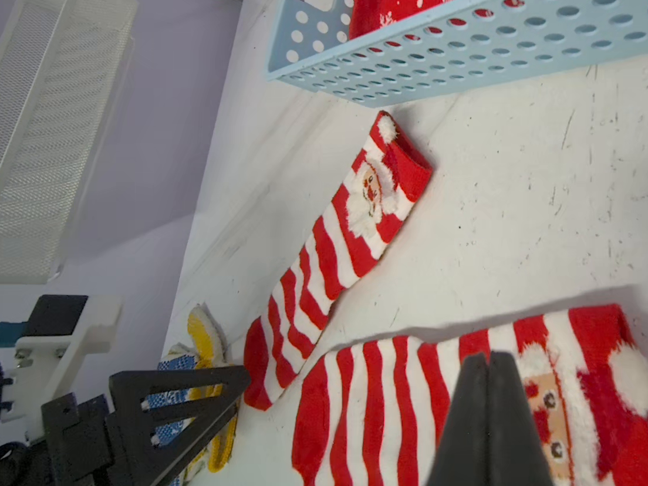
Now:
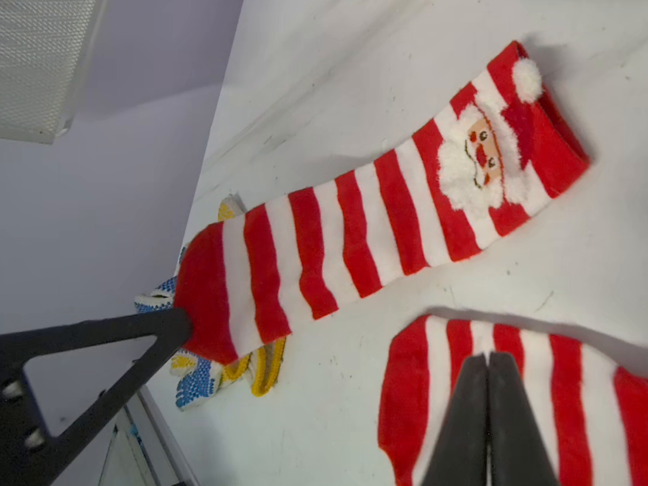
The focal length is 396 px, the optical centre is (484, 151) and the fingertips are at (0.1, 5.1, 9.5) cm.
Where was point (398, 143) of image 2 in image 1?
[323, 210]
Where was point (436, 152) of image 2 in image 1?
[345, 204]
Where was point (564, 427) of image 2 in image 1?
[402, 400]
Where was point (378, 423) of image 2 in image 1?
[292, 450]
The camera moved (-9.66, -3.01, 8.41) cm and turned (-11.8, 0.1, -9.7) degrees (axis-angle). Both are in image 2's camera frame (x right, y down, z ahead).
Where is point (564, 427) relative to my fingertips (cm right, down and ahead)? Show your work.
In image 1: (402, 400)
Lens distortion: small
With the camera's turn undone = (402, 400) rotated by (11.8, -0.1, 9.7) degrees = (378, 283)
Shift in x = 378 - 564 = -186 px
Pixels from centre = 378 - 484 = -106 px
Depth = (focal length · move right - pixels from centre · move ahead) / shift = (396 · (-9.66) - (-106) · 8.41) / (-186) = (-3825.36 - (-891.46)) / (-186) = -2933.9 / (-186) = 15.8 cm
Right of the camera ≈ 3.2 cm
Down from the camera ≈ 10.3 cm
From the fingertips = (right, down, depth) - fingertips = (3.2, 10.3, 15.8) - (0.1, 5.1, 9.5) = (3.1, 5.2, 6.3) cm
Between the fingers? no
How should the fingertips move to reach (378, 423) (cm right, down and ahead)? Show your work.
In image 1: (292, 450)
Lens distortion: small
With the camera's turn undone = (292, 450) rotated by (11.8, -0.1, 9.7) degrees = (276, 307)
Shift in y = 307 - 423 = -116 px
Pixels from centre = 307 - 151 = 156 px
Depth = (focal length · move down - pixels from centre · move ahead) / shift = (396 · (-3.01) - 156 · 8.41) / (-116) = (-1191.96 - 1311.96) / (-116) = -2503.92 / (-116) = 21.6 cm
Right of the camera ≈ -5.8 cm
Down from the camera ≈ 13.9 cm
From the fingertips = (right, down, depth) - fingertips = (-5.8, 13.9, 21.6) - (0.1, 5.1, 9.5) = (-5.9, 8.8, 12.1) cm
Between the fingers? no
